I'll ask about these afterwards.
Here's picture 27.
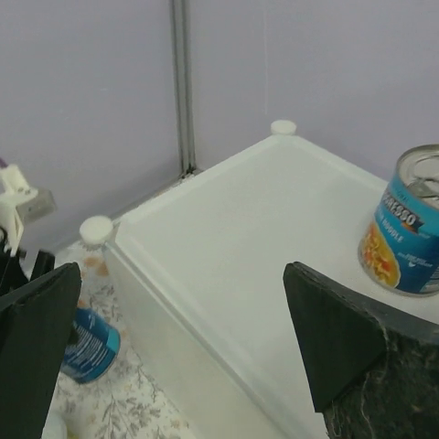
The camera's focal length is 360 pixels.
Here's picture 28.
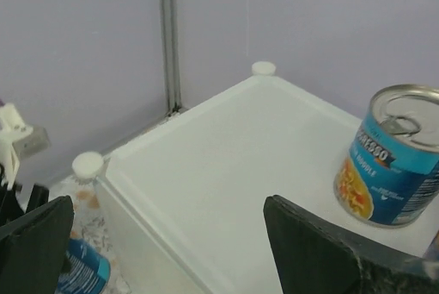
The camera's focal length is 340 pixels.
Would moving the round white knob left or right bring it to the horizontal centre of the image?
right
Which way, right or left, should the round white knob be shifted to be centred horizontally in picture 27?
right
